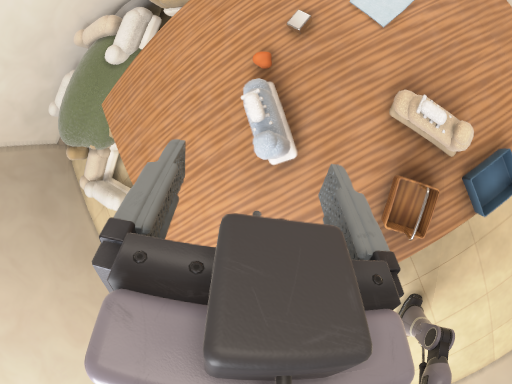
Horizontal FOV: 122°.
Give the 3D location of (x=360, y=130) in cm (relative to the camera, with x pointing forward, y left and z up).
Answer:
(44.5, -21.2, 12.5)

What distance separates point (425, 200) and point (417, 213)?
11.6 centimetres

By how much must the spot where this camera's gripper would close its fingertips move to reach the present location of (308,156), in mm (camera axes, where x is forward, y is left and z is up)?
(336, -110, 60)

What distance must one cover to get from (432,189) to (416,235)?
0.325 feet

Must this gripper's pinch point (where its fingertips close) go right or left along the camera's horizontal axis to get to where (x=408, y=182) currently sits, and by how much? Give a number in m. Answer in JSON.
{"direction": "right", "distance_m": 0.309}

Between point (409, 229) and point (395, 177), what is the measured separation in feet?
0.368

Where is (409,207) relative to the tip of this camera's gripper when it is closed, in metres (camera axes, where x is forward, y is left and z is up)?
(0.267, -0.316, -0.047)

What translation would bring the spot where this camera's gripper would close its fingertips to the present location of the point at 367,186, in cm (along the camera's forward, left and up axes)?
(29.9, -22.8, -0.4)

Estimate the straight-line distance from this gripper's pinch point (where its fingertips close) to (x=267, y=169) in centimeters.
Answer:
37.7

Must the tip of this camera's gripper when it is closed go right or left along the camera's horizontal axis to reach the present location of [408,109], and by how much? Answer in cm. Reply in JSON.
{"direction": "right", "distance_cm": 27.0}

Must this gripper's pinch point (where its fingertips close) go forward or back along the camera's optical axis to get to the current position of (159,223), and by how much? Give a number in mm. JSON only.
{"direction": "back", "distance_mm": 46}

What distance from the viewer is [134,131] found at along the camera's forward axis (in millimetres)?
676

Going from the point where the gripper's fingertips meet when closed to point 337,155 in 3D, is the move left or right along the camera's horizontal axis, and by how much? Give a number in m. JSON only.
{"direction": "right", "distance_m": 0.167}

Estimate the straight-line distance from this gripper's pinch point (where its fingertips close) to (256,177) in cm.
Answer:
38.7

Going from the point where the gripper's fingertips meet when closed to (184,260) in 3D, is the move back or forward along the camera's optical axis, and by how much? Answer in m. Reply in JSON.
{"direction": "back", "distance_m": 0.090}

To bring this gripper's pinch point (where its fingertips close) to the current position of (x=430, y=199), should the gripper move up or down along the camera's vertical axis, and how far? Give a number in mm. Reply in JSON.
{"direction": "down", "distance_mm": 30}

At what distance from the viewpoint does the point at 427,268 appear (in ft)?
3.302

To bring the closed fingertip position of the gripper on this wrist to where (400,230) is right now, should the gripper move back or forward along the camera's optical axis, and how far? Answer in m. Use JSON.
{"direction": "forward", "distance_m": 0.238}

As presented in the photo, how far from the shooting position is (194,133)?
0.591m

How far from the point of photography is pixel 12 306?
966mm
